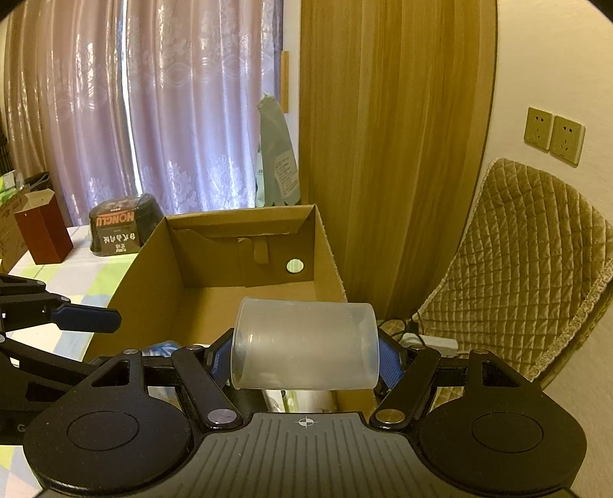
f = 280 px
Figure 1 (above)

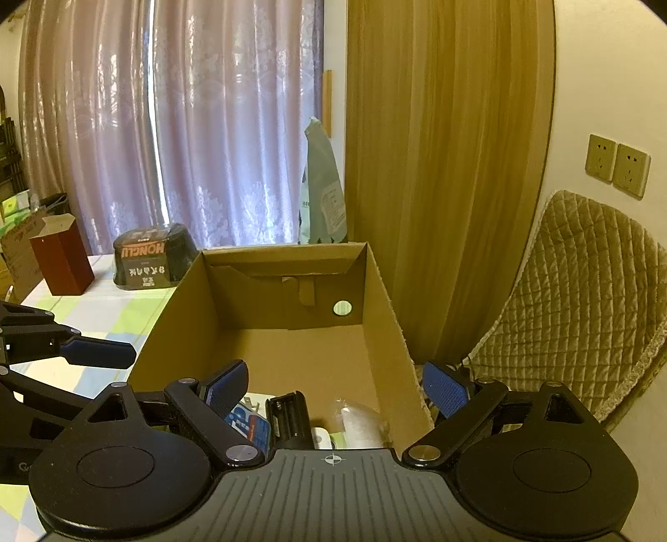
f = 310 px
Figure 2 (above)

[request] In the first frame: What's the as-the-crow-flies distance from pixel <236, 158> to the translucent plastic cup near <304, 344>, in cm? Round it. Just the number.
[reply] 141
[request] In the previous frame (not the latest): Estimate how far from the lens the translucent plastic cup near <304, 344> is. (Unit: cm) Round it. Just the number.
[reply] 12
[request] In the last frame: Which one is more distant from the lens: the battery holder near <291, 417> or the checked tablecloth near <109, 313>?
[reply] checked tablecloth
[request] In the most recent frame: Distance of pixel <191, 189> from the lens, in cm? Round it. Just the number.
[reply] 136
